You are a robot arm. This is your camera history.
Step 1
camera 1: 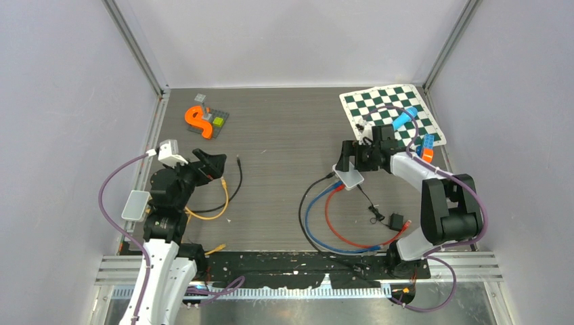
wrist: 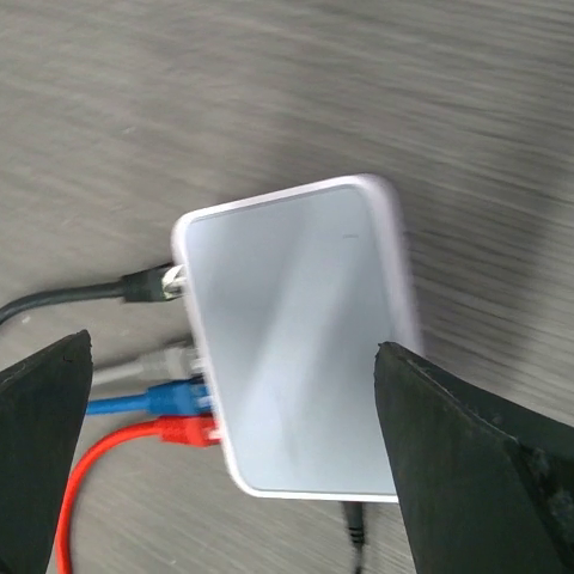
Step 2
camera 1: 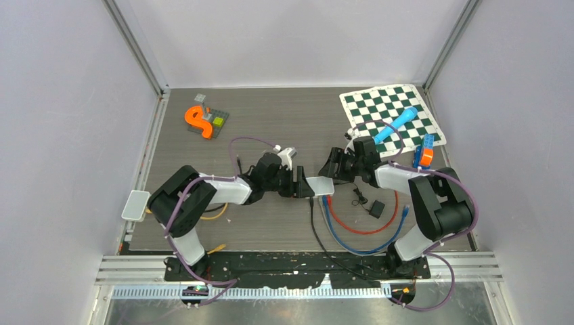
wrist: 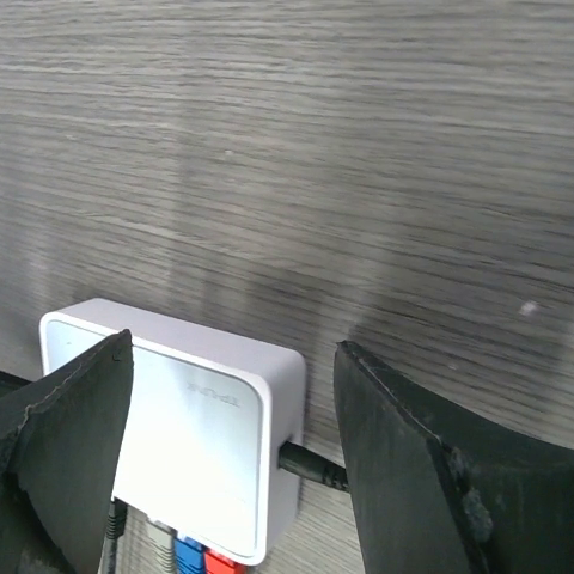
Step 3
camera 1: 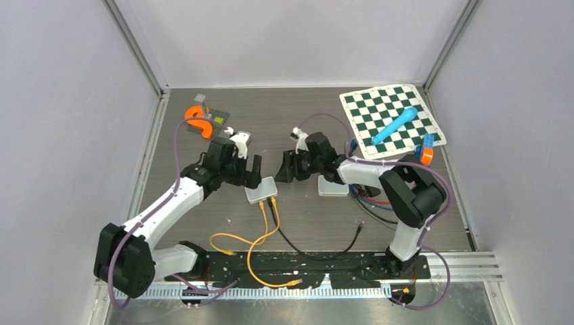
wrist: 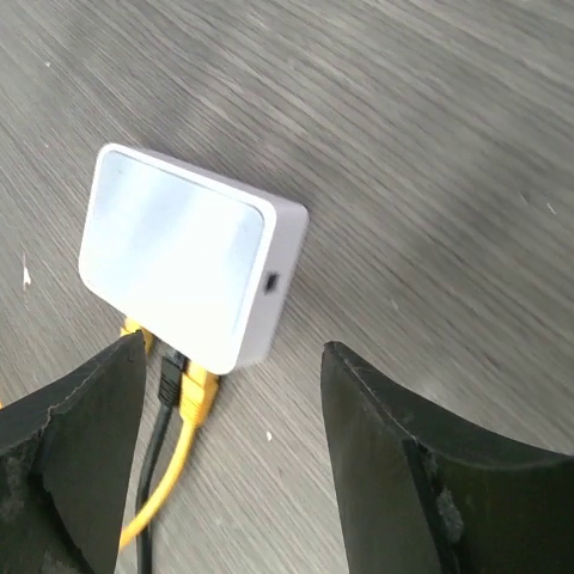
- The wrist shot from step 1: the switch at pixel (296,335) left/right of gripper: Right
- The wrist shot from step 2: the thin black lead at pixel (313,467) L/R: Right
